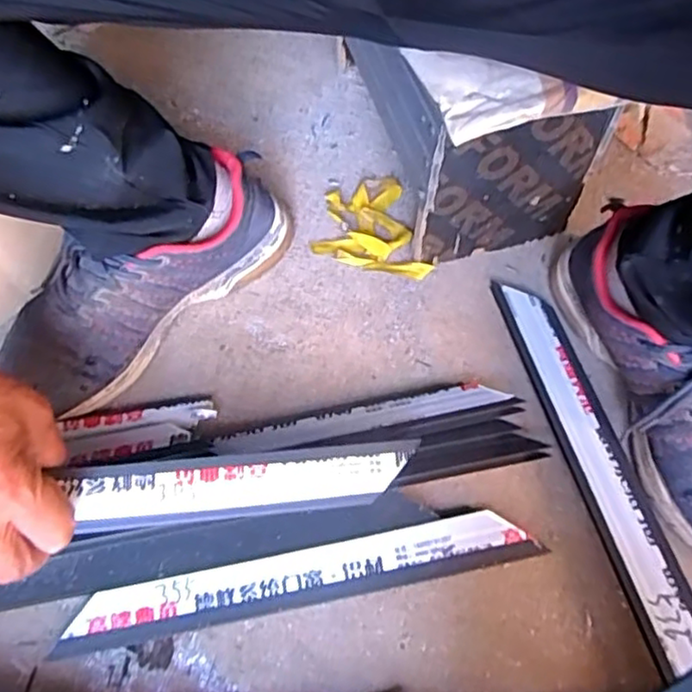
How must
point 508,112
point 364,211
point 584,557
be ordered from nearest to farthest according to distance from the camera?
point 508,112, point 584,557, point 364,211

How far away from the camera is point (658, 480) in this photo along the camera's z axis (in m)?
0.49

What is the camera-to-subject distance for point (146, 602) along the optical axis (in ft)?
1.51

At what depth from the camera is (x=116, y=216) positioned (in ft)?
1.48

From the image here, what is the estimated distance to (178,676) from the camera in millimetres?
454

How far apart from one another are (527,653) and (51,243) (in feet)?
1.72

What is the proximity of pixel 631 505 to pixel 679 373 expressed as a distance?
9.8 cm

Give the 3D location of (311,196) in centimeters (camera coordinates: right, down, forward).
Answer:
(-3.3, -14.4, 64.2)

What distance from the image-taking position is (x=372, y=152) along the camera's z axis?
0.66 m

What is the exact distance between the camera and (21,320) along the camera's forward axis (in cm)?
53.6

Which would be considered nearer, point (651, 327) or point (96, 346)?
point (651, 327)

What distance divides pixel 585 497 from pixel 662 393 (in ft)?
0.30

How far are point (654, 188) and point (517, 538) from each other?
37.4cm

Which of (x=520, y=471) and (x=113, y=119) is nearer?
(x=113, y=119)

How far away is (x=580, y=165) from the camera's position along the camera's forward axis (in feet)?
1.76

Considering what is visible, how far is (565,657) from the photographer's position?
17.91 inches

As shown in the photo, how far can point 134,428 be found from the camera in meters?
0.51

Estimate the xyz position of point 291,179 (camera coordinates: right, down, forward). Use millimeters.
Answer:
(-53, -162, 653)

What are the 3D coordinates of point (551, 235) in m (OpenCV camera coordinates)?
(0.185, -0.100, 0.612)

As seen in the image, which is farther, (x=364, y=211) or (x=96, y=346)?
(x=364, y=211)

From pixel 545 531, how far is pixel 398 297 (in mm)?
223

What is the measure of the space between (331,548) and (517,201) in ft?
1.03

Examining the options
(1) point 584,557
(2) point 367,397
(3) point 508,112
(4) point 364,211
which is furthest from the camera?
(4) point 364,211
